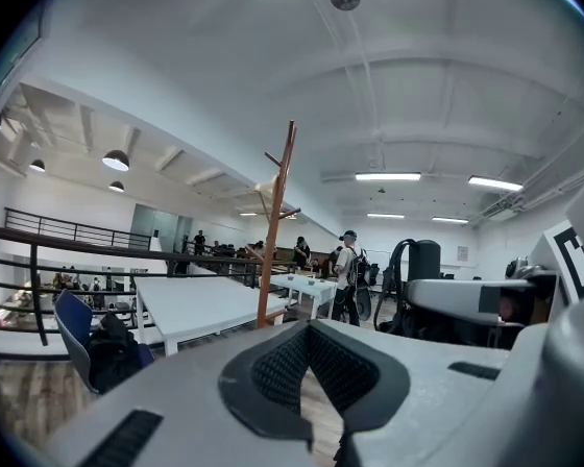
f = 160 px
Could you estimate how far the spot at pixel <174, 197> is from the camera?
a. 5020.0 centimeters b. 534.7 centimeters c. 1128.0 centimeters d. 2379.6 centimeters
b
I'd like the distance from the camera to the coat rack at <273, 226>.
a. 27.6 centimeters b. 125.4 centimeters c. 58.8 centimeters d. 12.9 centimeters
c
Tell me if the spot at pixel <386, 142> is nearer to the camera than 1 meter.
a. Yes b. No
b
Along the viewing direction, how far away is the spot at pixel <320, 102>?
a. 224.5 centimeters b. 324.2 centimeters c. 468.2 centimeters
a
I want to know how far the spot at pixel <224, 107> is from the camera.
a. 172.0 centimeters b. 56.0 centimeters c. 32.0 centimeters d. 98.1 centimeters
a
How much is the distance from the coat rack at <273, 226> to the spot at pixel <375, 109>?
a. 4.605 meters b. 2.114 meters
b
